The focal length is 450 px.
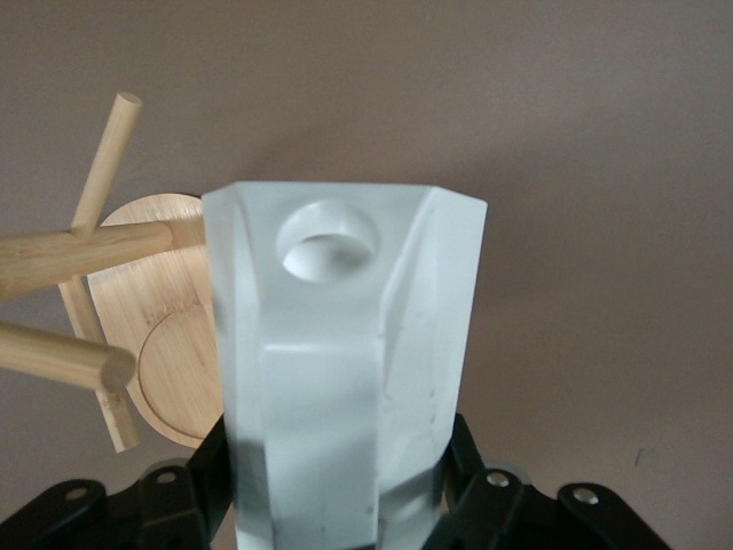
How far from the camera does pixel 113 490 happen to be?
1.263 ft

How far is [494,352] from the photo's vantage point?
1.338 ft

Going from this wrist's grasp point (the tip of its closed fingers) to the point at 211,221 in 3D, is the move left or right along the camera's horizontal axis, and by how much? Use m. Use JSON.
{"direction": "left", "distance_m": 0.033}

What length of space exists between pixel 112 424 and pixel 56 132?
0.836 feet

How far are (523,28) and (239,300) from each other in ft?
1.223

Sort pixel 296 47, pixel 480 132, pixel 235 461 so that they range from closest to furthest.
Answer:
pixel 235 461
pixel 296 47
pixel 480 132

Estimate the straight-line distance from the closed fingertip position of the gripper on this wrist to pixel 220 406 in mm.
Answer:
245

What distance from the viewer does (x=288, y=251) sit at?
103 mm

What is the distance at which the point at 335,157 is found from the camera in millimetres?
363

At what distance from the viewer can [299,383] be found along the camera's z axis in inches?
3.44

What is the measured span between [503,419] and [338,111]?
315 mm

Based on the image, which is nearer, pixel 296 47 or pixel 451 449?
pixel 451 449

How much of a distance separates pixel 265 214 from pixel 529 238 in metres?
0.336

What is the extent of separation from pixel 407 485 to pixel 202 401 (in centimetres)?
29.5

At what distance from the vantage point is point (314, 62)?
0.350 meters

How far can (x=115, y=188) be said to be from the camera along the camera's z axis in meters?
0.346

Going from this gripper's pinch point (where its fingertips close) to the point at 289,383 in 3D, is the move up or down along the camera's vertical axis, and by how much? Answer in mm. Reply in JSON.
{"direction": "up", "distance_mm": 42}

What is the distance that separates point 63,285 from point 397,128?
263mm

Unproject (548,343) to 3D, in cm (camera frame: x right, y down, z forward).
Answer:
(16.6, 5.9, 41.3)

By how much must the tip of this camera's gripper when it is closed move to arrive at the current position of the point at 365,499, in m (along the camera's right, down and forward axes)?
(0.009, -0.013, -0.064)

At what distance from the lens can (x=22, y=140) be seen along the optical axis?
0.332 m

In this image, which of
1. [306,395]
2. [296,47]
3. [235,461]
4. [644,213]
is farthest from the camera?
[644,213]

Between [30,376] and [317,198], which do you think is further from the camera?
[30,376]

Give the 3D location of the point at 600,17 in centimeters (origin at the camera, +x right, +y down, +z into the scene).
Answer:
(19.5, -22.1, 37.1)

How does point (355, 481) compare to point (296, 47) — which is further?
point (296, 47)

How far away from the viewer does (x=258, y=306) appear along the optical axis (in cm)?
9.2

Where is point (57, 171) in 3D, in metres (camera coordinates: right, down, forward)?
(-0.241, -0.084, 0.339)
